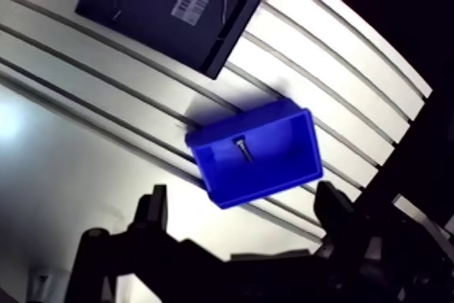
1. Depth of the blue bin from the viewer (mm)? Just the number.
426
2. I'd like the real length of the blue bin, please. [mm] Just the number.
167
3. Edge to edge, how wide is the blue bin (mm)? Just the number.
116
